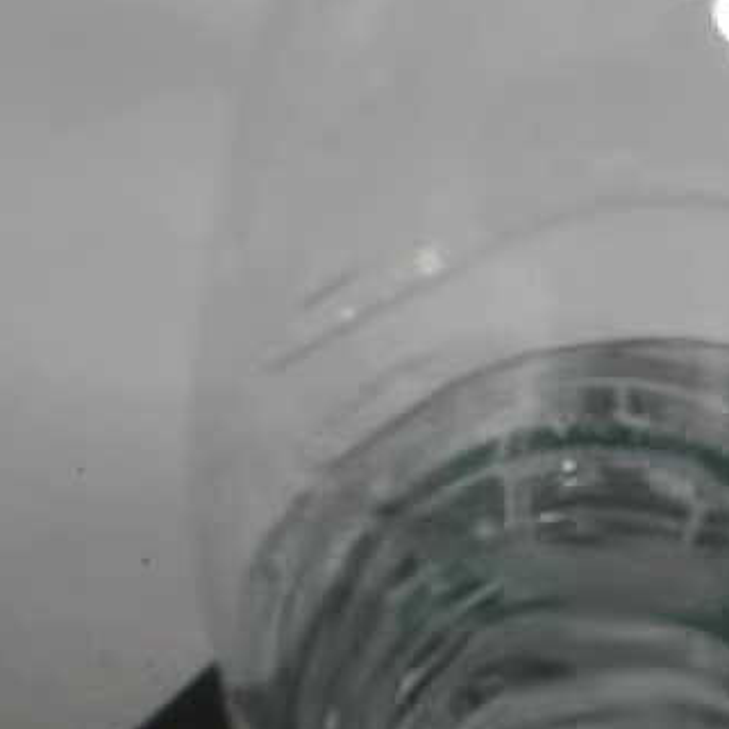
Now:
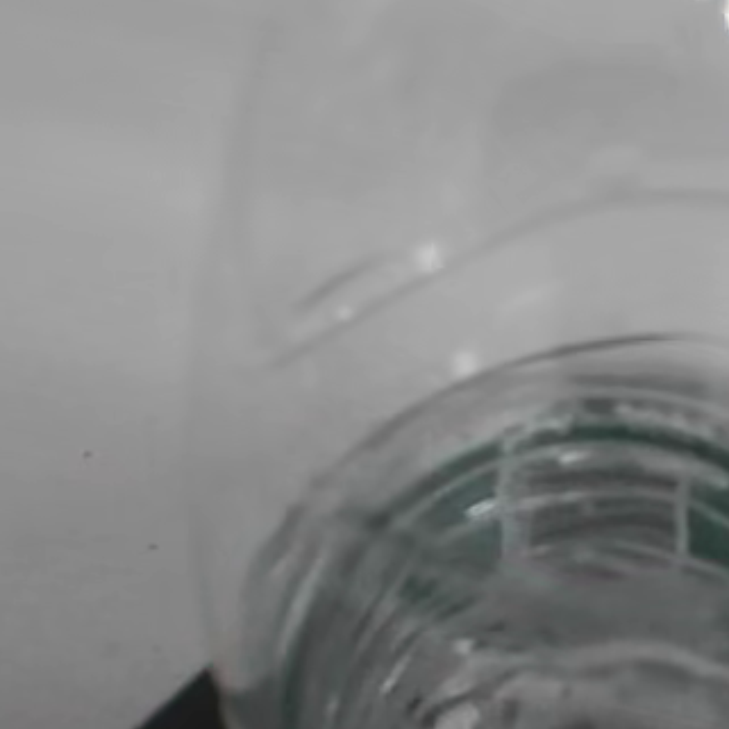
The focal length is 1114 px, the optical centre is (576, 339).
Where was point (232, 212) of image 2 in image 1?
[225, 229]
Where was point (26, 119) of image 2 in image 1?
[18, 138]
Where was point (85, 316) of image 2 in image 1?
[78, 333]
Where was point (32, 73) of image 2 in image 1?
[25, 93]
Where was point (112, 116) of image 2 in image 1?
[105, 136]
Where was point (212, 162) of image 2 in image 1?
[205, 180]
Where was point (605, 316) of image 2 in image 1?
[597, 330]
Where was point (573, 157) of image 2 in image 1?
[564, 174]
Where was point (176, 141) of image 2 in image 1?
[168, 160]
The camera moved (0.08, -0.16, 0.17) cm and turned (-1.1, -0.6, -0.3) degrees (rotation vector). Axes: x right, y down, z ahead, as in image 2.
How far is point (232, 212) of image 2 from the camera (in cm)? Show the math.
In image 1: (225, 229)
Lens distortion: small
Without the rotation = (225, 229) rotated by (1.1, 0.6, 0.3) degrees = (238, 206)
Disparity in x = 238 − 232 = 6 px, too small to triangulate
Depth ≈ 27.4 cm
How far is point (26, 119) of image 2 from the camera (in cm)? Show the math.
In image 1: (18, 138)
Lens distortion: small
Without the rotation = (18, 138) rotated by (1.1, 0.6, 0.3) degrees = (32, 114)
Disparity in x = 32 − 26 = 6 px, too small to triangulate
Depth ≈ 29.3 cm
